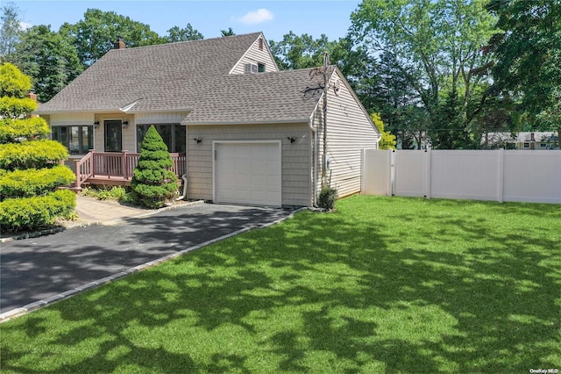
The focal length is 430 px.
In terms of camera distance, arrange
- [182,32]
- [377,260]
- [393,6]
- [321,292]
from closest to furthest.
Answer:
[321,292], [377,260], [393,6], [182,32]

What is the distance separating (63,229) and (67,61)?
37089 millimetres

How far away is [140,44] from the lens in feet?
152

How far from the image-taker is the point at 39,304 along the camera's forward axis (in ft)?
17.1

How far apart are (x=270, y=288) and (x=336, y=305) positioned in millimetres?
1026

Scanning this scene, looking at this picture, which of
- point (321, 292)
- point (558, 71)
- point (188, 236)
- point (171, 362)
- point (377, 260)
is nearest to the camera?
point (171, 362)

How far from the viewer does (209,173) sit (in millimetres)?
14219

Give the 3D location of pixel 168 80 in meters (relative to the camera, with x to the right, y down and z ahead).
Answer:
(-4.88, -4.65, 18.59)

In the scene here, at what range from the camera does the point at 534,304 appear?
517 centimetres

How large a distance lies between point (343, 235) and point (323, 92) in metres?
5.81

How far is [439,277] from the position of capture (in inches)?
246

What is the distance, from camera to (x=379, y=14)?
35.6 m

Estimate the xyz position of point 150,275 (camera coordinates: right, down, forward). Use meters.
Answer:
(-1.95, 1.32, 6.39)

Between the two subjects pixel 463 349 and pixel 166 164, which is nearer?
pixel 463 349

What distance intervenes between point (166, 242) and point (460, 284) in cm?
551

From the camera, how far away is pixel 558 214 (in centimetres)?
1173

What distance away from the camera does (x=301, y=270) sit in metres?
6.62

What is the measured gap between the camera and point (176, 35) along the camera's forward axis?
5275 cm

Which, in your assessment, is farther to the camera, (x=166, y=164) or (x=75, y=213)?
(x=166, y=164)

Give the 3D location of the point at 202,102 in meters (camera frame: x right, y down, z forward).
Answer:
(-2.78, -3.04, 15.27)

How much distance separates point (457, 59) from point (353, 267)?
108 ft

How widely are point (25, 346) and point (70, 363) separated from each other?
690mm
